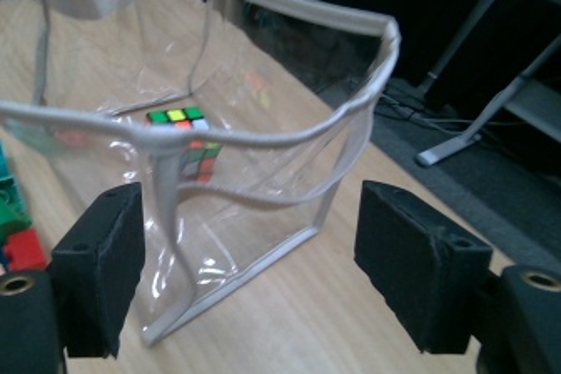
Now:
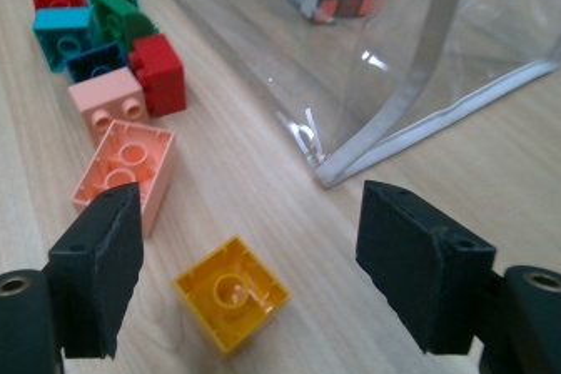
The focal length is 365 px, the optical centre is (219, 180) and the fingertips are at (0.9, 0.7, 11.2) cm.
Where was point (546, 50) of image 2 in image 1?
[311, 220]
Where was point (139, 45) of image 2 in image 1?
[12, 241]
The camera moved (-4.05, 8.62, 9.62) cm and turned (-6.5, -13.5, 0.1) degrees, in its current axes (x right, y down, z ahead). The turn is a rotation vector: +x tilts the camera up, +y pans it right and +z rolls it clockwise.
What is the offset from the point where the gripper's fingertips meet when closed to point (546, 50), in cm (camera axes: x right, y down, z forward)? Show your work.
Same point in image 1: (311, 220)
Lens distortion: small
With the camera's turn undone = (311, 220) rotated by (6.5, 13.5, -0.1) degrees = (409, 180)
Shift in x = 409 - 546 = -137 px
Pixels from centre = 409 - 219 = 190 px
Depth = (focal length * move right - pixels from centre * move ahead) / shift = (365 * (-4.05) - 190 * 9.62) / (-137) = (-1478.25 - 1827.8) / (-137) = -3306.05 / (-137) = 24.1 cm
Right of the camera ≈ 21.8 cm
Down from the camera ≈ -8.7 cm
From the fingertips = (right, down, depth) - fingertips = (21.8, -8.7, 24.1) - (0.9, 0.7, 11.2) = (20.9, -9.4, 12.9) cm
Would the fingertips close on that exact spot? no
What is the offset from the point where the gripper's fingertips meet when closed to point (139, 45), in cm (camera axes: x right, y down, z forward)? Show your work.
Same point in image 1: (12, 241)
Lens distortion: small
With the camera's turn undone = (12, 241) rotated by (6.5, 13.5, -0.1) degrees = (116, 195)
Shift in y = 195 - 45 = 150 px
Pixels from centre = 195 - 180 = 15 px
Depth = (focal length * move down - pixels from centre * move ahead) / shift = (365 * 8.62 - 15 * 9.62) / 150 = (3146.3 - 144.3) / 150 = 3002 / 150 = 20.0 cm
Right of the camera = (x - centre x) * depth / focal length = (139 - 219) * 20.0 / 365 = -4.4 cm
Down from the camera = (y - centre y) * depth / focal length = (45 - 180) * 20.0 / 365 = -7.4 cm
From the fingertips = (right, down, depth) - fingertips = (-4.4, -7.4, 20.0) - (0.9, 0.7, 11.2) = (-5.3, -8.1, 8.8) cm
Would the fingertips close on that exact spot? no
